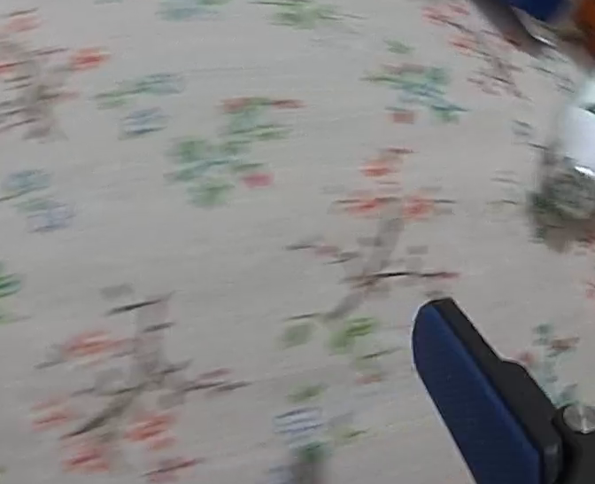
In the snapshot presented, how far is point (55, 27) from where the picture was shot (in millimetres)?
182

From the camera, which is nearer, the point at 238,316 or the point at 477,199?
the point at 238,316

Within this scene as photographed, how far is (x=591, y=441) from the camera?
7.2 cm

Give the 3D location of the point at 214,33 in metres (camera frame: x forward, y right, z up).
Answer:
(0.200, -0.031, 0.081)

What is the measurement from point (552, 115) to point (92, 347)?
0.710 feet

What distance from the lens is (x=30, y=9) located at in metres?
0.181

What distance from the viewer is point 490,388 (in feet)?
0.286

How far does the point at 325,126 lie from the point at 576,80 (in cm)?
15.1

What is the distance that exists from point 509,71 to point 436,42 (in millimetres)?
40

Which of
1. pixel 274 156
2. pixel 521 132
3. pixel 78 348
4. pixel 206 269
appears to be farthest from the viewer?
pixel 521 132

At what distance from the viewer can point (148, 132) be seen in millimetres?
177

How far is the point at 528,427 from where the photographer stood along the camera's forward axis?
77 mm

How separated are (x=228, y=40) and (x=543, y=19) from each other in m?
0.160

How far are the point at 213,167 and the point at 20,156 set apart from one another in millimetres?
65

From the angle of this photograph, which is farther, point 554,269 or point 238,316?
point 554,269

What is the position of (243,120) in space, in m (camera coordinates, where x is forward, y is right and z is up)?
(0.189, -0.019, 0.043)

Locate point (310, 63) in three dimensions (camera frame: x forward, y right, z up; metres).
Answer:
(0.206, 0.006, 0.069)

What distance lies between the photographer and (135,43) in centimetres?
18.8

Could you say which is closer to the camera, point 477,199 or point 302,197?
point 302,197

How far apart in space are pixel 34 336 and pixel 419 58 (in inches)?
7.29

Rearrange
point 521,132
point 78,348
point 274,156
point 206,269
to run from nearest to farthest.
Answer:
point 78,348
point 206,269
point 274,156
point 521,132

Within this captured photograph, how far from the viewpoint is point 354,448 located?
0.158 meters

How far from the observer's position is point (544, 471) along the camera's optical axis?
7.1 centimetres
